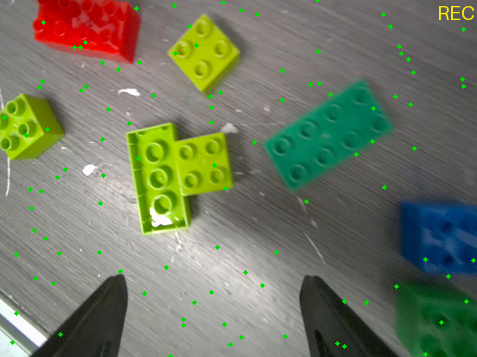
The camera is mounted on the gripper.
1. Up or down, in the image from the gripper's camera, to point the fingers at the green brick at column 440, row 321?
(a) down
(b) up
(a) down
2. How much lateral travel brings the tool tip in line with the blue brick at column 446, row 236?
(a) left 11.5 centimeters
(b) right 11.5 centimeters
(b) right 11.5 centimeters
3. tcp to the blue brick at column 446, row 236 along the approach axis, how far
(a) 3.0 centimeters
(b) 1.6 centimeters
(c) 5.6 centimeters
(a) 3.0 centimeters
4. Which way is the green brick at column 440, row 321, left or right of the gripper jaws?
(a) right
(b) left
(a) right
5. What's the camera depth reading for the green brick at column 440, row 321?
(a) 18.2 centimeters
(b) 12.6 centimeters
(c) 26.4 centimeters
(b) 12.6 centimeters
